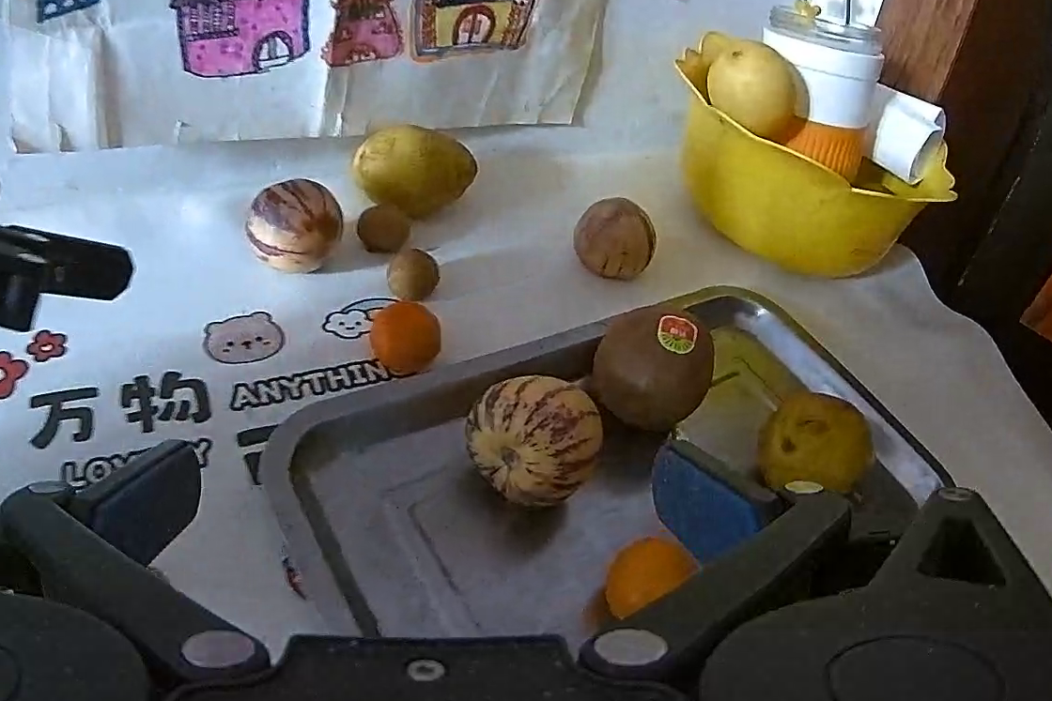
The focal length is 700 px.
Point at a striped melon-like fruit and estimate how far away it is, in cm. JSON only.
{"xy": [535, 429], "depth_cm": 25.4}
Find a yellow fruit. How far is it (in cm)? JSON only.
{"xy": [817, 437], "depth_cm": 25.9}
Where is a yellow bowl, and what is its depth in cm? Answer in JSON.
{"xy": [765, 196], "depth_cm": 38.7}
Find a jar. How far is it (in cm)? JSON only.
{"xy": [838, 61], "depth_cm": 35.5}
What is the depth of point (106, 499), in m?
0.09
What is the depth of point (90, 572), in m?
0.07
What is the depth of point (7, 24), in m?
0.32
